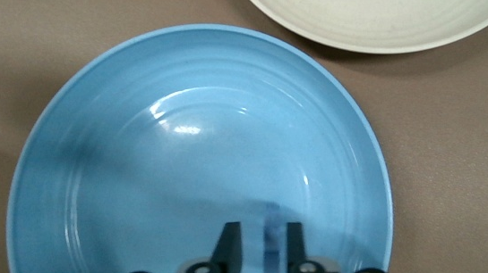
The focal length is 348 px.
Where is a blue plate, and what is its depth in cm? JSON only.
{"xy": [131, 166], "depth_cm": 20.2}
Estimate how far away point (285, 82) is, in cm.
19.4
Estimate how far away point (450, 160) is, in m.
0.198
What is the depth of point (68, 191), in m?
0.195
